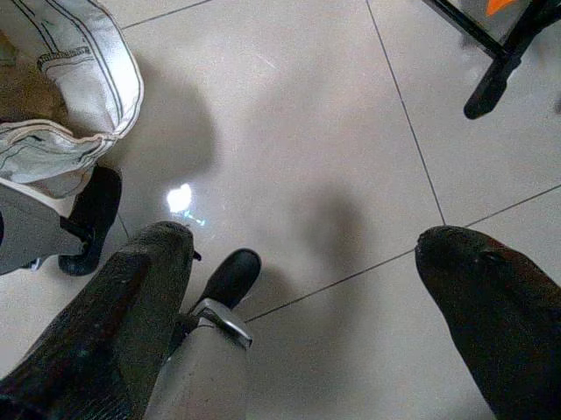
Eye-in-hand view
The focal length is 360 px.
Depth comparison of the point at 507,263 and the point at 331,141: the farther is the point at 331,141.
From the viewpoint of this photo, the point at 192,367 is 8.6 inches away.
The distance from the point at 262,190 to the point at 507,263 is 22.0 inches.
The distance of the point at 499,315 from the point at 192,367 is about 7.6 inches.
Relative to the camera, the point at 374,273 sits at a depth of 25.5 inches.
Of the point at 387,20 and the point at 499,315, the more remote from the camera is the point at 387,20.
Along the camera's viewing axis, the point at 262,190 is 24.6 inches out.
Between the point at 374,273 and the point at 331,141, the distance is 9.9 inches.
